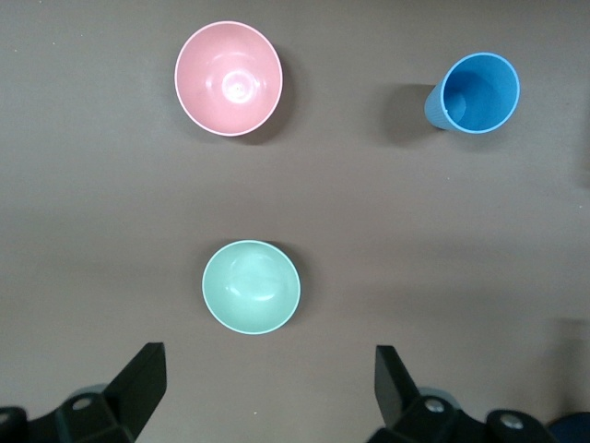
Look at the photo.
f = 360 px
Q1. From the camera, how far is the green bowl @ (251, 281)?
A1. About 536 mm from the camera.

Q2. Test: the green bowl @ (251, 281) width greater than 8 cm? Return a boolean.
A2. true

